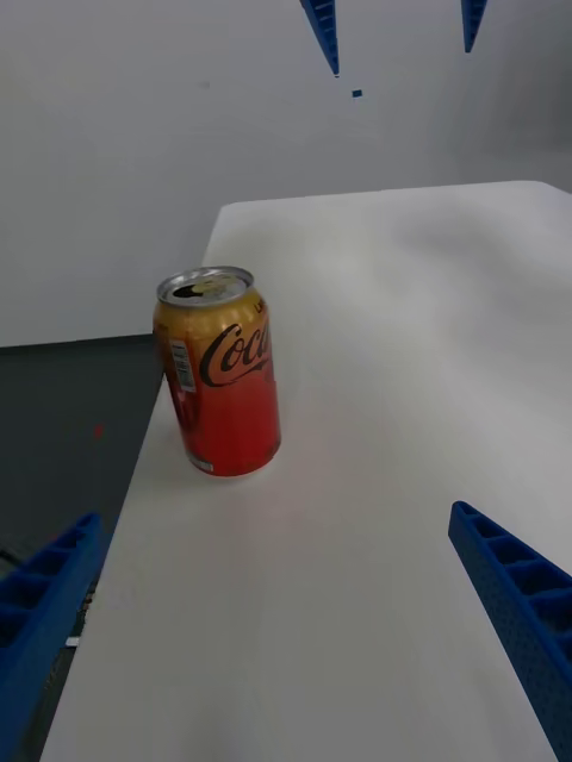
Question: Does the can measure wider than 2 cm across? Return a boolean.
Answer: true

Question: What is the depth value of the can? Use cm.
Answer: 23.8 cm

Question: how big is the can lengthwise
Use cm.
Answer: 12.4 cm

